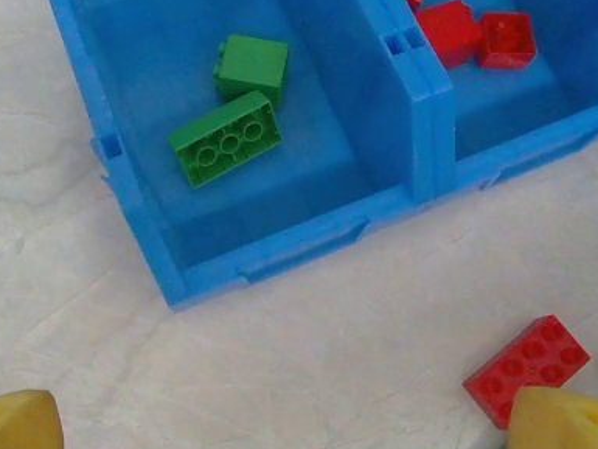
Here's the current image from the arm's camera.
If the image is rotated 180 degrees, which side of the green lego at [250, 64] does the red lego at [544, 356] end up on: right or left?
Left.
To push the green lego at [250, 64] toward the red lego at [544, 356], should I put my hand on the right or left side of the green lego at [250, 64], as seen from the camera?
Left.
